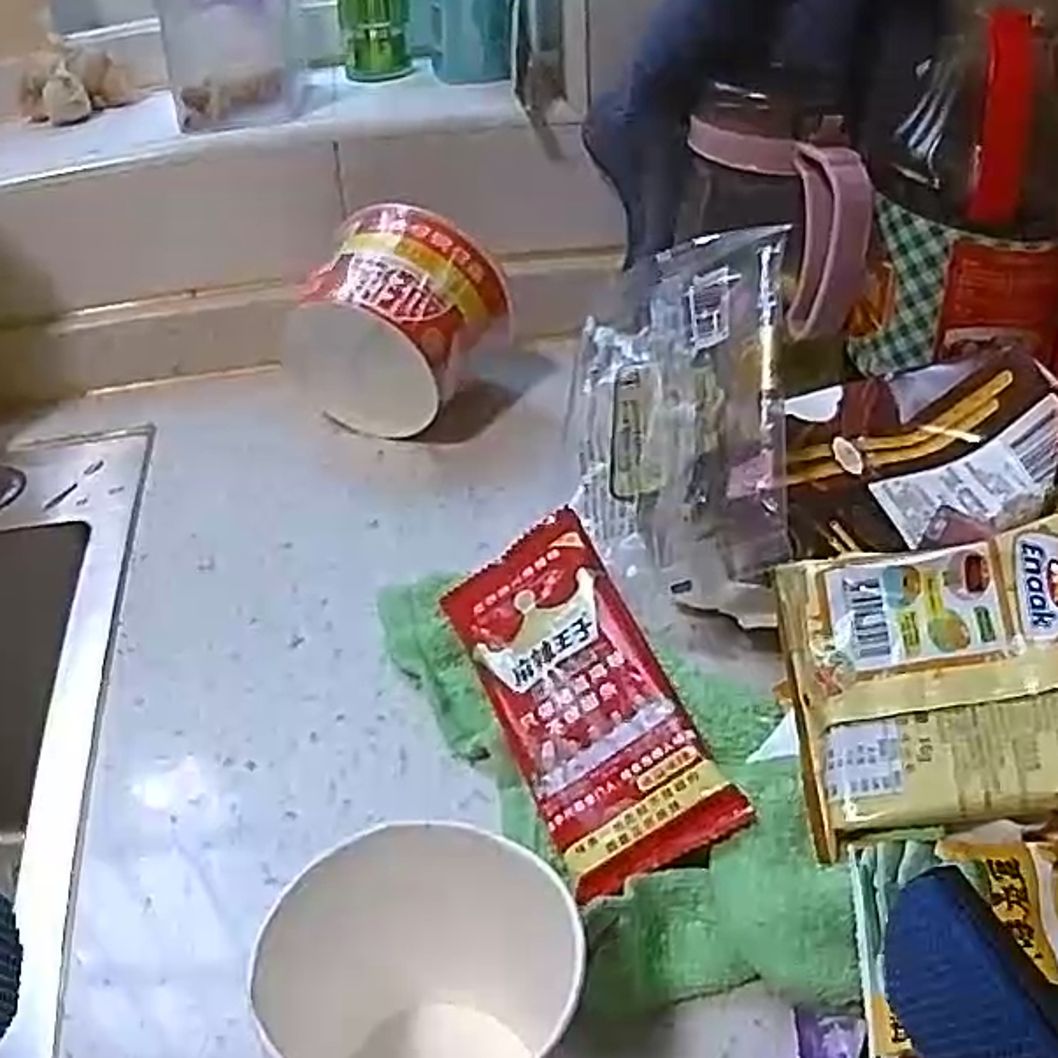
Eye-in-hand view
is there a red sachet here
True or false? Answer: True
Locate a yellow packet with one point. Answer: (957, 679)
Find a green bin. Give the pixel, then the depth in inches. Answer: I don't see the green bin anywhere in the frame.
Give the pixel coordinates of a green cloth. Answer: (693, 855)
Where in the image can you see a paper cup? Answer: (416, 995)
